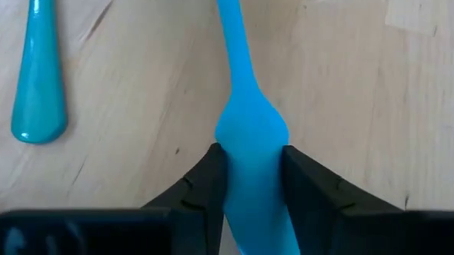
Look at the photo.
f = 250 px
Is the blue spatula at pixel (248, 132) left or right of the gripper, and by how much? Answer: In the left-right direction, the blue spatula at pixel (248, 132) is displaced from the claw by 0.004 m to the left.
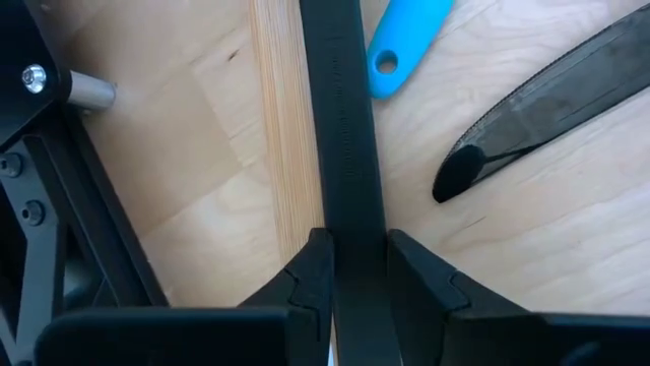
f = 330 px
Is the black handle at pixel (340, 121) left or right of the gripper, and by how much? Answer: In the left-right direction, the black handle at pixel (340, 121) is displaced from the claw by 0.006 m to the left.
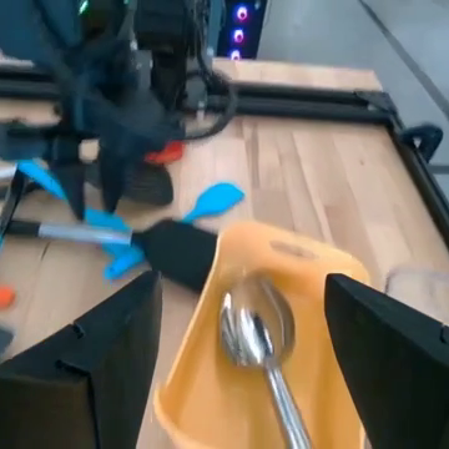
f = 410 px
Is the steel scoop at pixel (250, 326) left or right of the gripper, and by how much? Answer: In the left-right direction, the steel scoop at pixel (250, 326) is displaced from the claw by 0.025 m to the right.
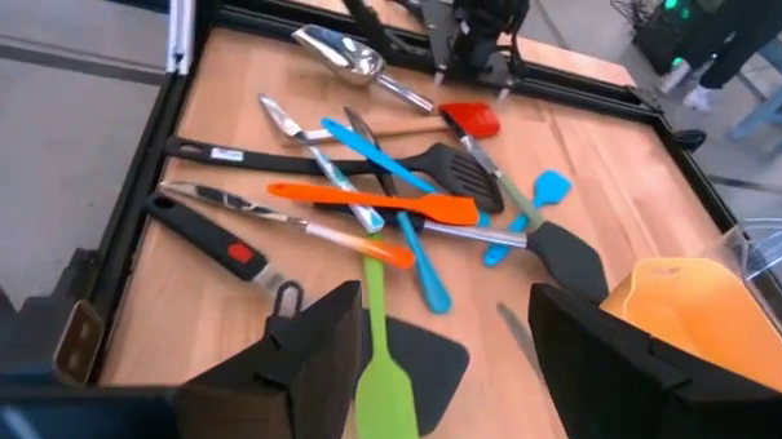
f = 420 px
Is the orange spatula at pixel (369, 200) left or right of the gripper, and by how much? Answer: In the left-right direction, the orange spatula at pixel (369, 200) is displaced from the claw by 0.050 m to the left.
